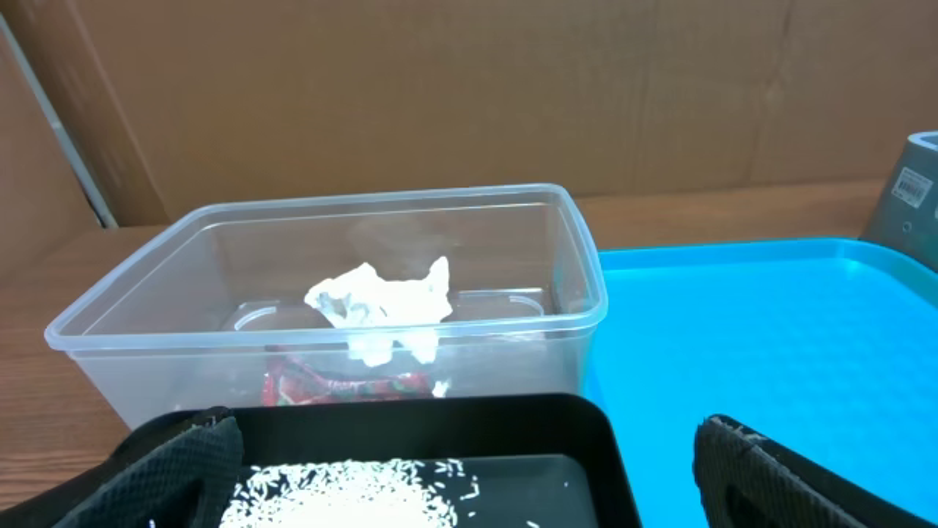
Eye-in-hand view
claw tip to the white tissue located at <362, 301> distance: 26.3 centimetres
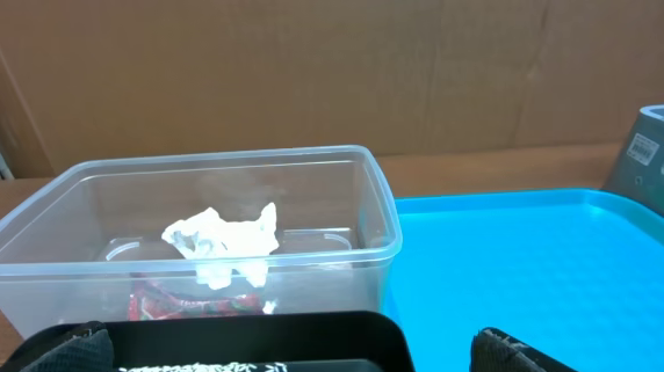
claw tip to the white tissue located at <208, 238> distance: 26.3 centimetres
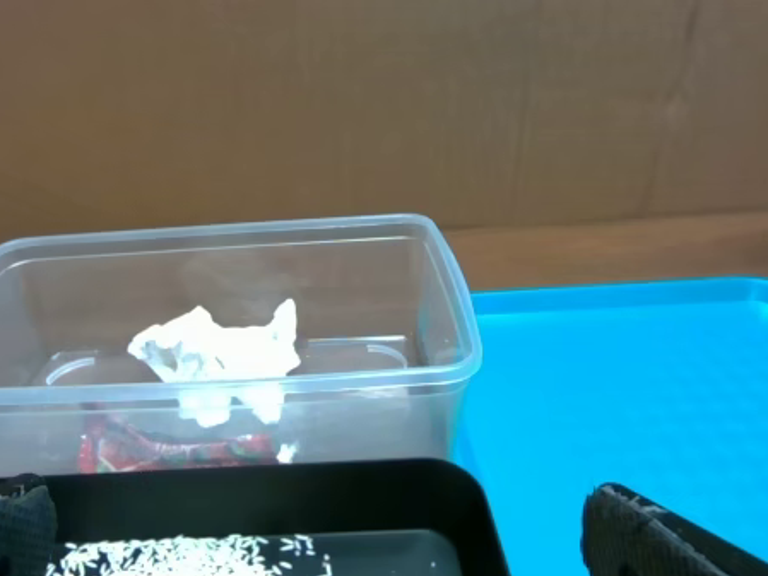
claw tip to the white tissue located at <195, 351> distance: 26.3 centimetres
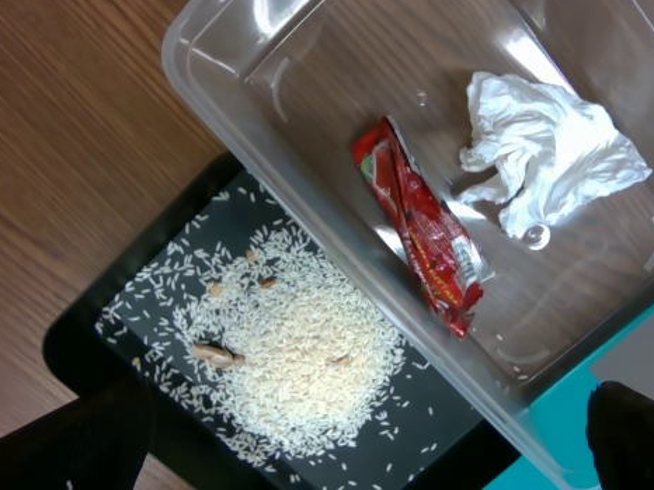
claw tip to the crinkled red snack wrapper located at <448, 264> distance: 20.2 centimetres
